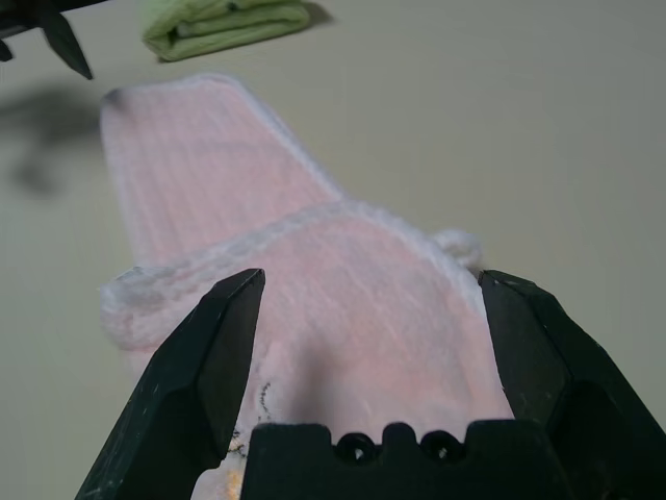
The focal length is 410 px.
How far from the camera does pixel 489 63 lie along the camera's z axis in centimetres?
34.7

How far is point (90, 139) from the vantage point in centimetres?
31.3

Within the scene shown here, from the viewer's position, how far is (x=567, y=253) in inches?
8.06

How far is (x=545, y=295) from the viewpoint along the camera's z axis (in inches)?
3.87

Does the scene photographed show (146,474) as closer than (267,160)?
Yes

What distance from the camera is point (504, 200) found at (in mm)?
234

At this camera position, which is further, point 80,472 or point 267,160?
point 267,160

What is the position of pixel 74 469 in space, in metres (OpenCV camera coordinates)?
(-0.095, 0.082, 0.154)

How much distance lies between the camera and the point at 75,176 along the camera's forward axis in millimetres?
281

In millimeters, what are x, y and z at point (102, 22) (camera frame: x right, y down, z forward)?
(-275, -282, 496)

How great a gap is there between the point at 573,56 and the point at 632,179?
0.17 meters

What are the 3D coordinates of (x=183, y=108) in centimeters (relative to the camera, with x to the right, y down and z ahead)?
(-10.9, -10.9, 31.0)

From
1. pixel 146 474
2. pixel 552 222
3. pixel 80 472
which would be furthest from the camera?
pixel 552 222

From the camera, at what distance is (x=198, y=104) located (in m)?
0.31

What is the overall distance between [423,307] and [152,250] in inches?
5.71

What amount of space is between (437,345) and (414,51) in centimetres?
30.9

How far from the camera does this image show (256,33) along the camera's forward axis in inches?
16.46

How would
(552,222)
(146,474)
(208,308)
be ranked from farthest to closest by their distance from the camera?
(552,222) → (208,308) → (146,474)

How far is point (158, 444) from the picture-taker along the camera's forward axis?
7.0 centimetres

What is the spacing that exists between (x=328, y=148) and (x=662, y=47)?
0.31 meters

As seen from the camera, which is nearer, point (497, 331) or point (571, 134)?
point (497, 331)

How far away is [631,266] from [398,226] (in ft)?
0.38

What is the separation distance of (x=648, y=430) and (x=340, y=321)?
112 mm
